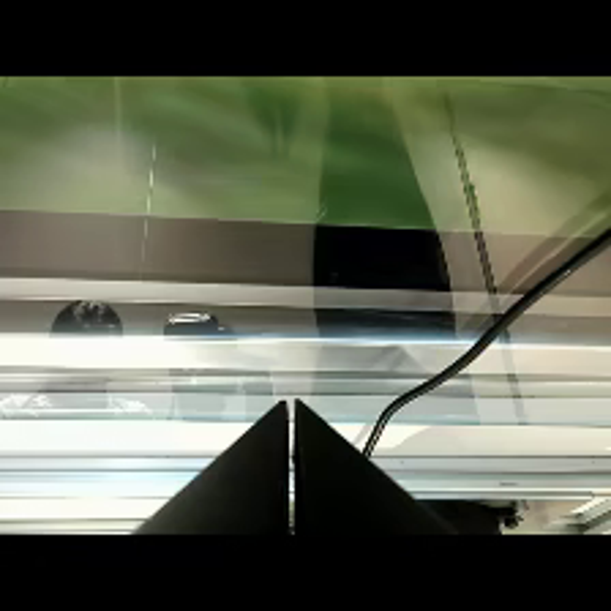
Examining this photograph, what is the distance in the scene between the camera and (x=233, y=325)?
39.0cm

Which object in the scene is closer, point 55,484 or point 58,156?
point 58,156

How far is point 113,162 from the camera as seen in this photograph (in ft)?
1.106

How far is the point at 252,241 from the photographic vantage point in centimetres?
36.8

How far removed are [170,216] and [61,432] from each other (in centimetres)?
18.2

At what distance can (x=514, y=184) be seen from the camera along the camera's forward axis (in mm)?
365

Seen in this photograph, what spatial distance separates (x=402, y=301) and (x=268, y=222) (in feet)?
0.333

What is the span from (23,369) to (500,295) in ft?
1.007

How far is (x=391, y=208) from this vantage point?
363 millimetres

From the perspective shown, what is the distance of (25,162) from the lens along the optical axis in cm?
33.5

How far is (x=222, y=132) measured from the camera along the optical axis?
331 mm

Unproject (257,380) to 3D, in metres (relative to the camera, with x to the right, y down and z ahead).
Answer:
(-0.005, 0.028, 0.423)

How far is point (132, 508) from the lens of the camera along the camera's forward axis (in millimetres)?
528

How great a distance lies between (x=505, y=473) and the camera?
1.706ft

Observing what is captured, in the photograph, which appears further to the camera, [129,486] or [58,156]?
[129,486]

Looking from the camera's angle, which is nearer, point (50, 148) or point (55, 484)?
point (50, 148)

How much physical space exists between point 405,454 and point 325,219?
223 millimetres

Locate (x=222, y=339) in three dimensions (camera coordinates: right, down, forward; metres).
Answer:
(-0.027, 0.000, 0.392)

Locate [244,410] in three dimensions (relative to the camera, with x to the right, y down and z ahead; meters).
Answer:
(-0.015, 0.049, 0.431)

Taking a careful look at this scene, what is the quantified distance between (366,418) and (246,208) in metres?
0.180

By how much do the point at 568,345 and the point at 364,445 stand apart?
0.157 metres
